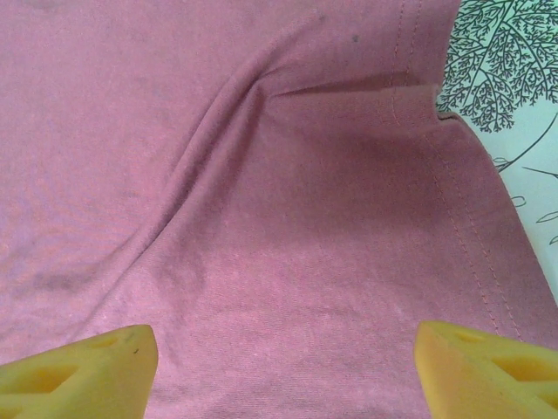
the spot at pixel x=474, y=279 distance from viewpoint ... 5.1 inches
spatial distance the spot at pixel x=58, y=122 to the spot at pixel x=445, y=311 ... 9.4 inches
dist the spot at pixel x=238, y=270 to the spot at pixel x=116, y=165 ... 3.8 inches
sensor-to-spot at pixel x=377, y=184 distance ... 5.7 inches
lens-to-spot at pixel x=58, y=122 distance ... 8.3 inches
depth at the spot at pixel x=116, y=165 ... 7.6 inches
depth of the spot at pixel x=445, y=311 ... 5.3 inches
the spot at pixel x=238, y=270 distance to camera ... 6.5 inches
